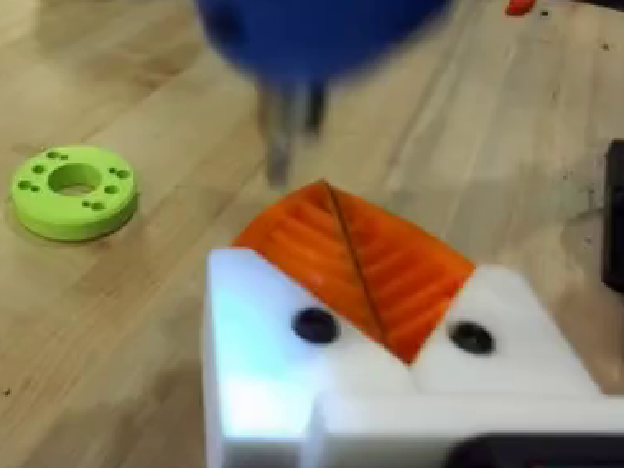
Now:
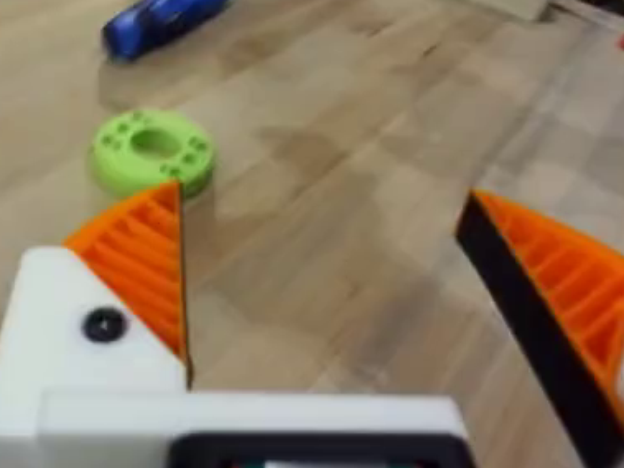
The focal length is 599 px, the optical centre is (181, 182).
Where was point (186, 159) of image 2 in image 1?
[108, 189]
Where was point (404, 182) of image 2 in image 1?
[326, 174]
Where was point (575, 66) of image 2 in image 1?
[468, 37]
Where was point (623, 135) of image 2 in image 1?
[521, 95]
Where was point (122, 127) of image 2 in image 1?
[38, 168]
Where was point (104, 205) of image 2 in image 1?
[31, 254]
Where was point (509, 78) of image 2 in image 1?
[410, 57]
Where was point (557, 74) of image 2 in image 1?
[453, 47]
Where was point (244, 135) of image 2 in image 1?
[165, 155]
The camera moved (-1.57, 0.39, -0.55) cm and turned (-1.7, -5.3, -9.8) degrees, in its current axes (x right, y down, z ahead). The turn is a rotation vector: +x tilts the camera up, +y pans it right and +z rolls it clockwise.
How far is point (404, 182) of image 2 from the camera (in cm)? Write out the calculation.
Match in image 1: (326, 174)
Lens distortion: small
Without the rotation = (326, 174) rotated by (1.7, 5.3, 9.8) degrees = (387, 186)
Shift in x = 387 − 404 = -17 px
Pixels from centre = 387 − 181 = 206 px
Depth = (focal length × move right − pixels from centre × move ahead) ÷ shift = (599 × (-1.57) − 206 × (-0.55)) ÷ (-17) = (-940.43 − (-113.3)) ÷ (-17) = -827.13 ÷ (-17) = 48.7 cm
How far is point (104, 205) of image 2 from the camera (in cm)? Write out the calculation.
Match in image 1: (31, 254)
Lens distortion: small
Without the rotation = (31, 254) rotated by (1.7, 5.3, 9.8) degrees = (80, 214)
Shift in x = 80 − 104 = -24 px
Pixels from centre = 80 − 181 = -101 px
Depth = (focal length × move right − pixels from centre × move ahead) ÷ shift = (599 × (-1.57) − (-101) × (-0.55)) ÷ (-24) = (-940.43 − 55.55) ÷ (-24) = -995.98 ÷ (-24) = 41.5 cm
